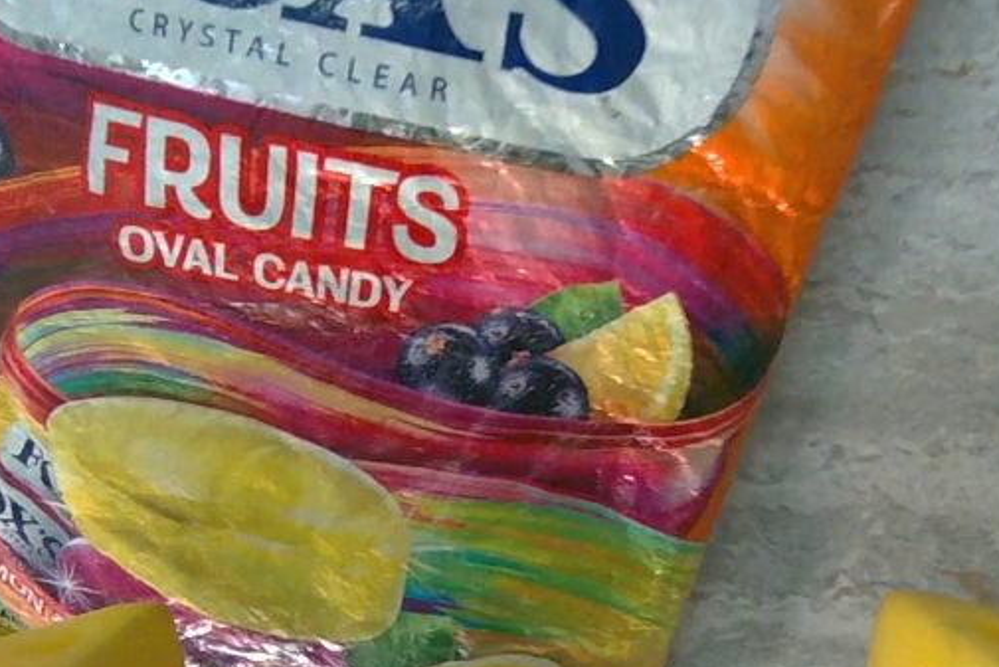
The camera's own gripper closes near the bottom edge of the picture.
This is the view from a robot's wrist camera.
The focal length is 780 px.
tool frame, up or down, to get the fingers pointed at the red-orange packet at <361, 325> up
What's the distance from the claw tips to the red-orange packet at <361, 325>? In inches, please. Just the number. 1.7
